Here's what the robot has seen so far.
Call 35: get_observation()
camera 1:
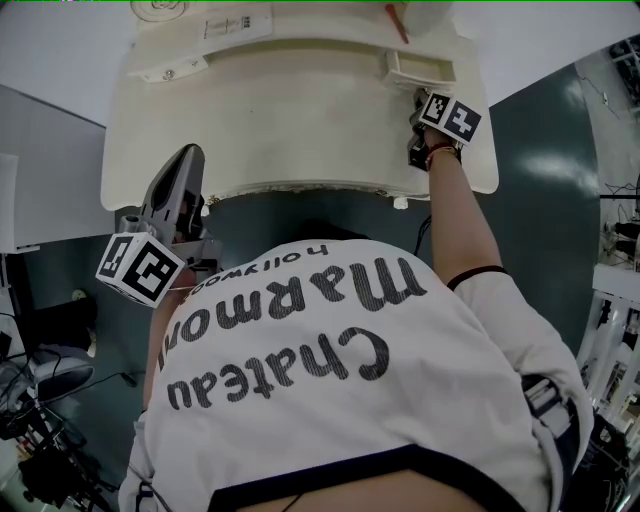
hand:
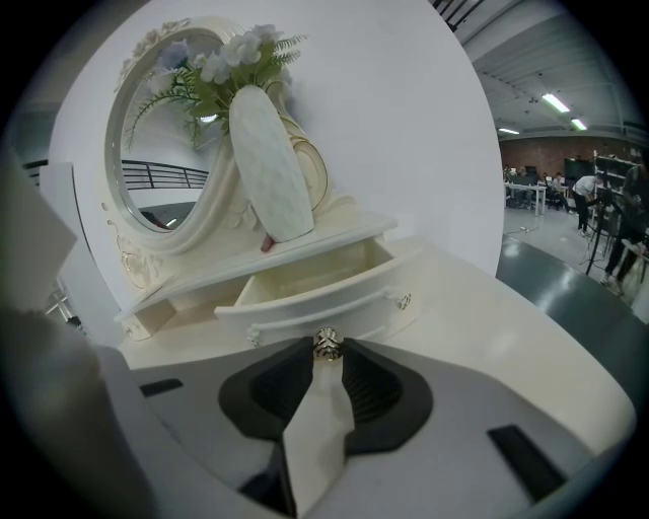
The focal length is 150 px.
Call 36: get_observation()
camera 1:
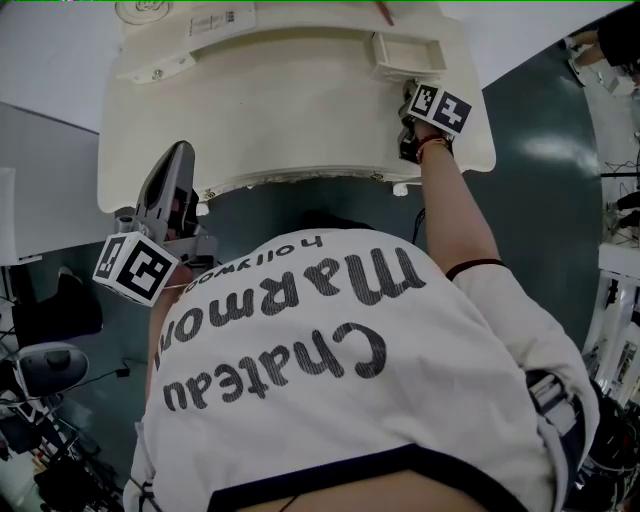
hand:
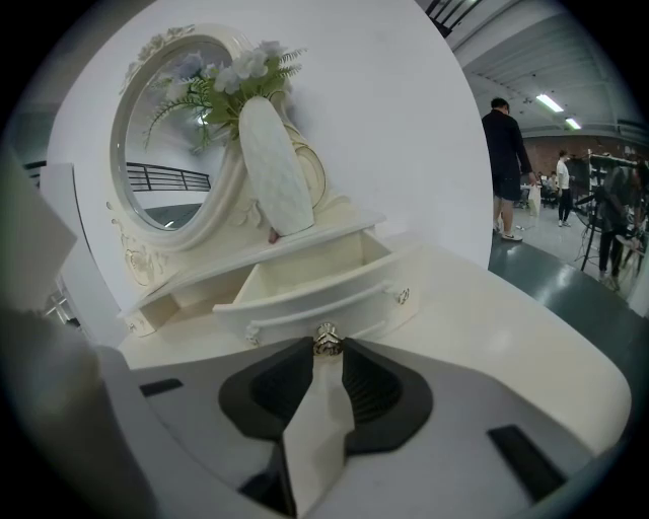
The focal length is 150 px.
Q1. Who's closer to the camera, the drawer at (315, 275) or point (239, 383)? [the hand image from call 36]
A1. point (239, 383)

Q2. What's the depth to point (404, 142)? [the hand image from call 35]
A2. about 213 mm

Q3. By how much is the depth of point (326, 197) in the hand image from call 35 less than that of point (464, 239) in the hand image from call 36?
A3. 78 mm

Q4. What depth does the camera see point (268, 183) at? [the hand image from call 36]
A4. about 170 mm

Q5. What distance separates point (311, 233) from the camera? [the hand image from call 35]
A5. about 178 mm

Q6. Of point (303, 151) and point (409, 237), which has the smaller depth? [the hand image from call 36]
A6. point (303, 151)

